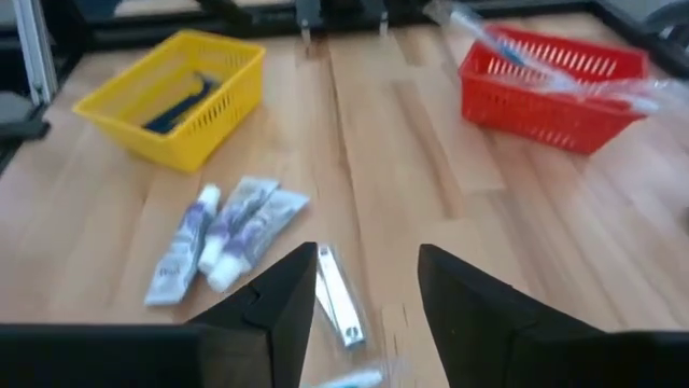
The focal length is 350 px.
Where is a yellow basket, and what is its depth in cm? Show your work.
Pixel: (162, 80)
Edges: (144, 57), (228, 134)
Size in pixels = sqrt((228 - 144)^2 + (134 - 57)^2) = 114 px
True size: about 11.8 cm
Distance from the camera = focal length * true size / size in pixels = 350 * 11.8 / 114 = 36.2 cm
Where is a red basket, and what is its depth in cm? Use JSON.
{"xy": [567, 123], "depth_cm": 30.7}
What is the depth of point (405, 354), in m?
0.221
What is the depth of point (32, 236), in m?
0.287
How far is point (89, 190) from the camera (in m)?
0.317
